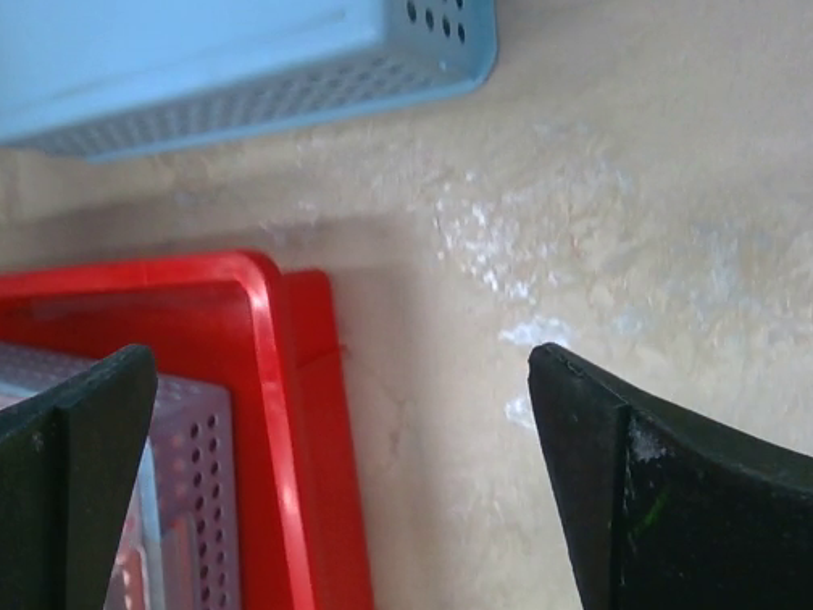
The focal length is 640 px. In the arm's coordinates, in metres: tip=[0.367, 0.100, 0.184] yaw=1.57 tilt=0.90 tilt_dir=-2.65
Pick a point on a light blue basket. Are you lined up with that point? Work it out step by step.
Light blue basket: at (133, 23)
Where the gripper would land if lowered straight down: (532, 282)
Offset right in the picture ≈ -0.155 m
Offset up in the picture ≈ 0.117 m
Picture right, in the arm's axes = (cos(yaw), sin(yaw)) = (cos(1.57), sin(1.57)) = (0.001, 1.000)
Picture up, in the arm's axes = (-sin(yaw), cos(yaw)) = (-1.000, 0.001)
Move = offset right × picture right + offset up × picture up = -0.155 × (0.001, 1.000) + 0.117 × (-1.000, 0.001) = (-0.117, -0.155) m
New position = tip + move = (0.367, 0.100) + (-0.117, -0.155) = (0.250, -0.055) m
Length of the move = √((-0.117)² + (-0.155)²) = 0.194 m
Lined up (within 0.02 m)? 0.194 ≥ 0.02, so no
